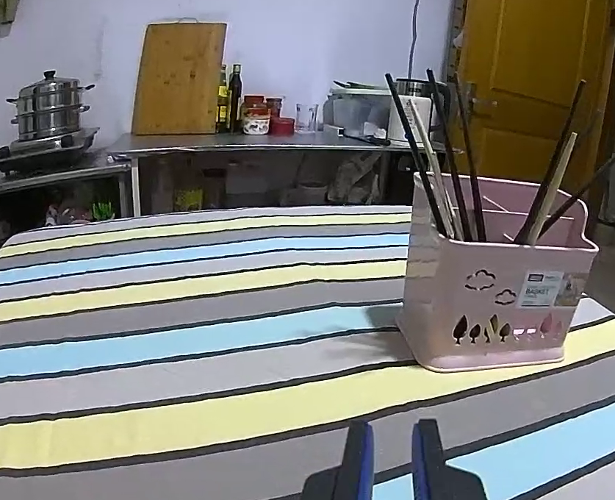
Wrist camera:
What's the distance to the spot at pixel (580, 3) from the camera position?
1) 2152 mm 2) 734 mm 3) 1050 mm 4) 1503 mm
4) 1503 mm
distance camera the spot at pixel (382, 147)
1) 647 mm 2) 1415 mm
2) 1415 mm
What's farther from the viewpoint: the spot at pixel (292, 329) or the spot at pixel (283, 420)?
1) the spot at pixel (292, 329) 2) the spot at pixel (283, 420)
1) the spot at pixel (292, 329)
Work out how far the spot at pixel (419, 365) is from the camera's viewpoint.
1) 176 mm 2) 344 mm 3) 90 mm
2) 344 mm
